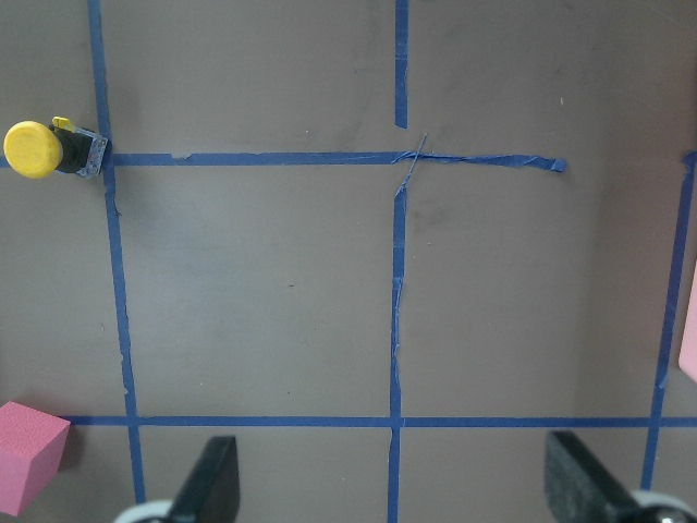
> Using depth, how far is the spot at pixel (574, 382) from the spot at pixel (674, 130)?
227mm
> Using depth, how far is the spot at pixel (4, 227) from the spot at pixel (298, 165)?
260mm
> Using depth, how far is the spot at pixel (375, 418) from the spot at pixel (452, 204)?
205mm
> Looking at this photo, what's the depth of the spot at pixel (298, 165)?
416mm
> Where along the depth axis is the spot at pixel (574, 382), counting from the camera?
450mm
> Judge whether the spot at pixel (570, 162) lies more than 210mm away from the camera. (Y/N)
Y
